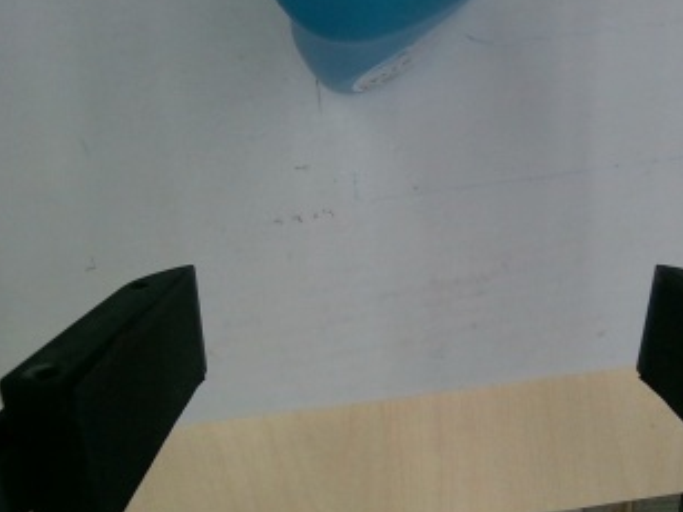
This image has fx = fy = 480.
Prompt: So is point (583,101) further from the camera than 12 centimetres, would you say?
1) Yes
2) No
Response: 1)

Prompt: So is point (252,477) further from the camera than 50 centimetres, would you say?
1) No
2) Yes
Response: 1)

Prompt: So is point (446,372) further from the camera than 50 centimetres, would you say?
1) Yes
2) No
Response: 2)

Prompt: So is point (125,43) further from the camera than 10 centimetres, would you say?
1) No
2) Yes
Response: 2)

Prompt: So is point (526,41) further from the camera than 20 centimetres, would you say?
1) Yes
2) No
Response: 1)

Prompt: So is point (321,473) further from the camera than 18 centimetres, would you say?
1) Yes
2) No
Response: 1)

